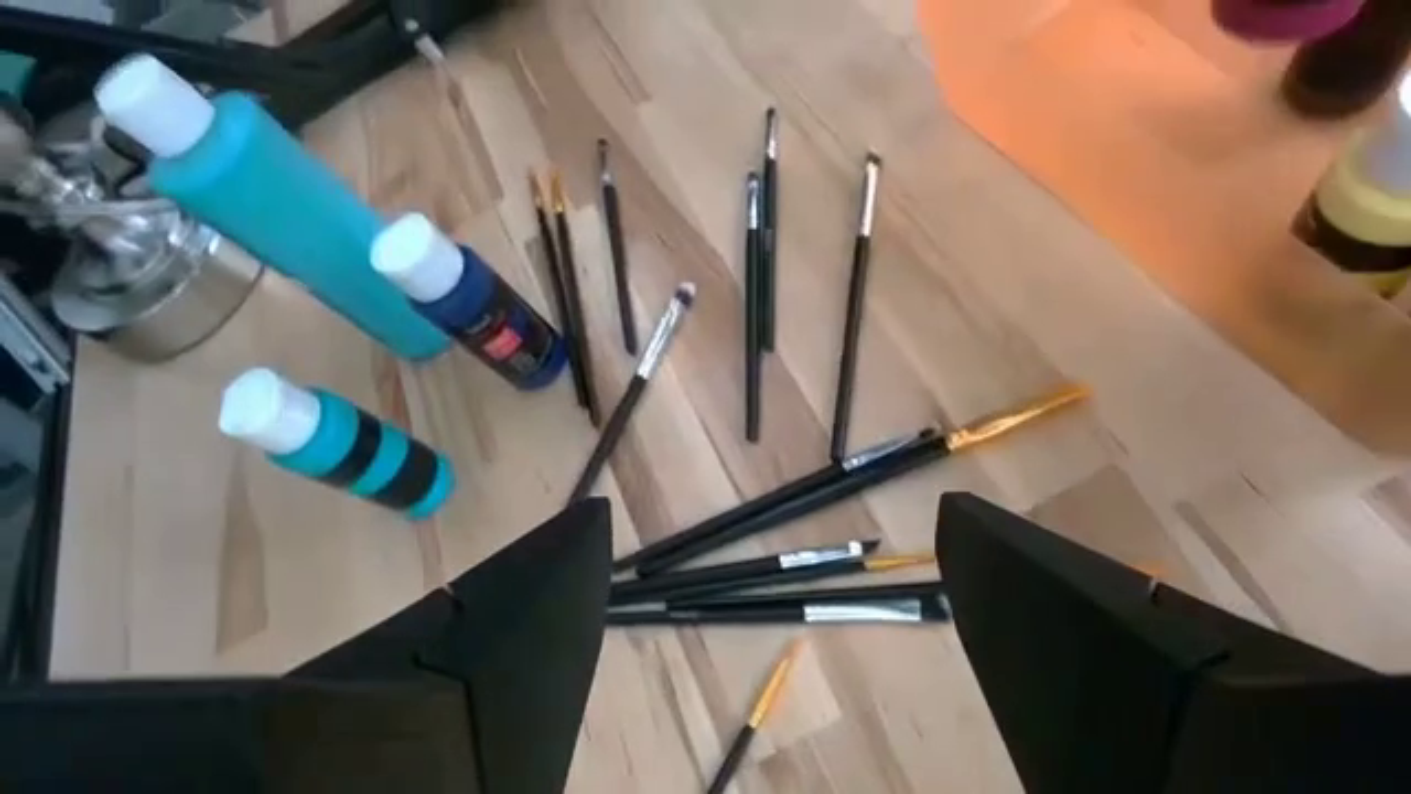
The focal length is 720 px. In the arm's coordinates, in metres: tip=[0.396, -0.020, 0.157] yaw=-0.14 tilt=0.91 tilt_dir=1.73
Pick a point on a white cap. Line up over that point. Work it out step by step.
White cap: at (155, 106)
Going straight down, the gripper lands at: (923, 664)
Offset right in the image ≈ -0.218 m
Offset up in the image ≈ 0.170 m
Image right, in the arm's axes = (cos(yaw), sin(yaw)) = (cos(-0.14), sin(-0.14)) = (0.990, -0.140)
Image up, in the arm's axes = (-sin(yaw), cos(yaw)) = (0.140, 0.990)
Move = offset right × image right + offset up × image up = -0.218 × (0.990, -0.140) + 0.170 × (0.140, 0.990) = (-0.192, 0.199) m
New position = tip + move = (0.396, -0.020) + (-0.192, 0.199) = (0.204, 0.179) m
Length of the move = √((-0.192)² + 0.199²) = 0.277 m
Already lined up (within 0.02 m)? 0.277 ≥ 0.02, so no
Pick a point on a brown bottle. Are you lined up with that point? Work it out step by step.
Brown bottle: at (1345, 67)
Going straight down, the gripper lands at: (923, 664)
Offset right in the image ≈ 0.179 m
Offset up in the image ≈ 0.194 m
Image right, in the arm's axes = (cos(yaw), sin(yaw)) = (cos(-0.14), sin(-0.14)) = (0.990, -0.140)
Image up, in the arm's axes = (-sin(yaw), cos(yaw)) = (0.140, 0.990)
Move = offset right × image right + offset up × image up = 0.179 × (0.990, -0.140) + 0.194 × (0.140, 0.990) = (0.204, 0.167) m
New position = tip + move = (0.396, -0.020) + (0.204, 0.167) = (0.600, 0.147) m
Length of the move = √(0.204² + 0.167²) = 0.264 m
Lined up (within 0.02 m)? 0.264 ≥ 0.02, so no
